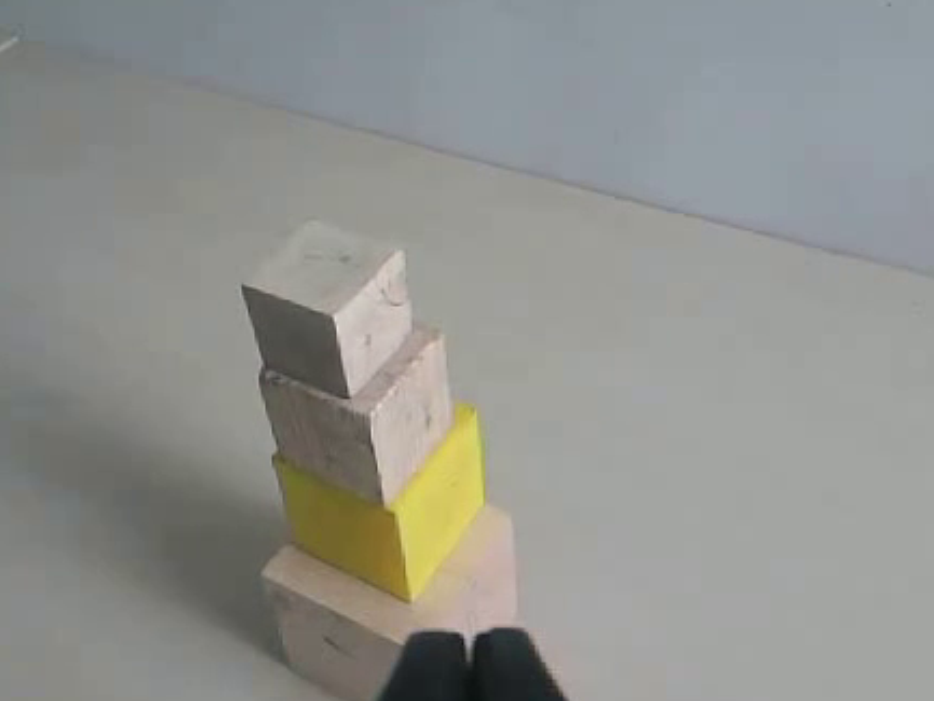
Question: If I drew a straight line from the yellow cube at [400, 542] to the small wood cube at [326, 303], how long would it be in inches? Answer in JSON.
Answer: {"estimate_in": 4.3}

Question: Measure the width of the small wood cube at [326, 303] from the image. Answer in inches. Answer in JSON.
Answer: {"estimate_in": 2.3}

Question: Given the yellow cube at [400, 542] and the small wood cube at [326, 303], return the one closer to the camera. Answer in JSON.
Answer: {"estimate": "small wood cube"}

